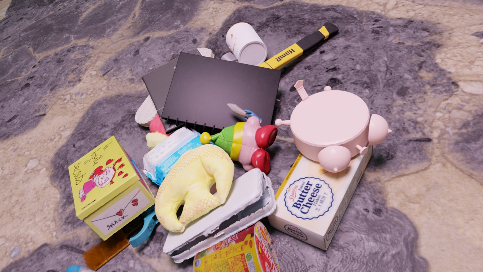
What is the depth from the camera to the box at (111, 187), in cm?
69.0
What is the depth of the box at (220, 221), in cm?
58.4
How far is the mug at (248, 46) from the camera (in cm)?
90.7
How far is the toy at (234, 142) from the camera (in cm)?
67.4
